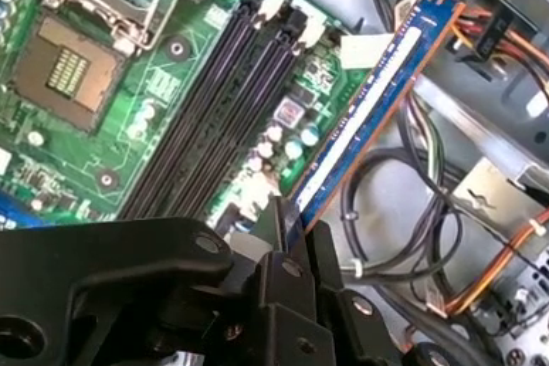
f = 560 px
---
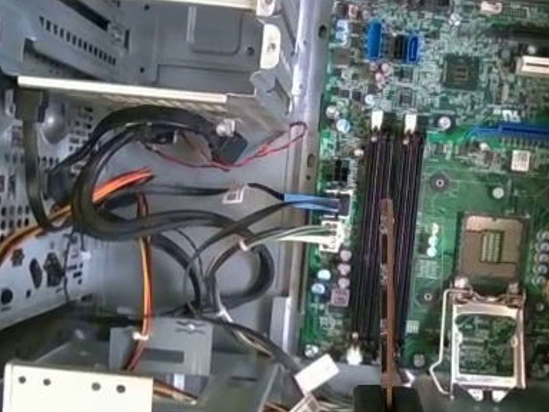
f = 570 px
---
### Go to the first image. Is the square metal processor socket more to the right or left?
left

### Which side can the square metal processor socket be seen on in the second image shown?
right

